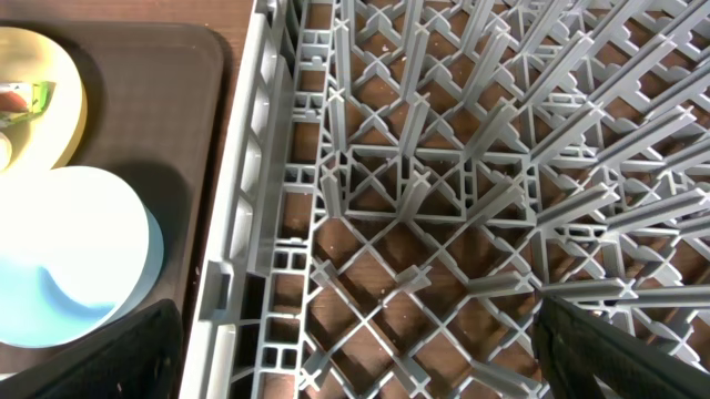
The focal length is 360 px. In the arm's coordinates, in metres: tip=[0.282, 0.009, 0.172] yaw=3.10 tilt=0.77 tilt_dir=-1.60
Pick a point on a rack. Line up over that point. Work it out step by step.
Rack: pixel (444, 178)
Where the gripper would land: (355, 327)
Offset right in the picture ~ 0.069 m
Offset up in the picture ~ 0.108 m
Picture right, in the arm's axes = (cos(yaw), sin(yaw)) = (cos(3.10), sin(3.10)) = (-0.999, 0.042)
Picture up, in the arm's axes = (-sin(yaw), cos(yaw)) = (-0.042, -0.999)
Move = offset right * picture right + offset up * picture up = 0.069 * (-0.999, 0.042) + 0.108 * (-0.042, -0.999) = (-0.073, -0.105) m
New position = tip + move = (0.282, 0.009) + (-0.073, -0.105) = (0.209, -0.096) m
Distance to move = sqrt((-0.073)**2 + (-0.105)**2) = 0.128 m
Already lined up (within 0.02 m)? 0.128 >= 0.02, so no
